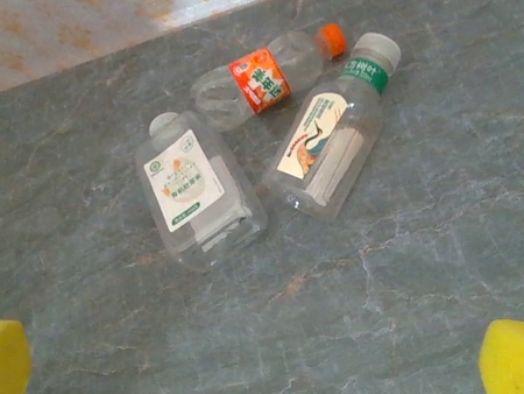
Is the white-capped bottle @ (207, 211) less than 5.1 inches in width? yes
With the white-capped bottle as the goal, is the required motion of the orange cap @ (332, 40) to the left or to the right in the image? left
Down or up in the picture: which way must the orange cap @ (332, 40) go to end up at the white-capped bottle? down
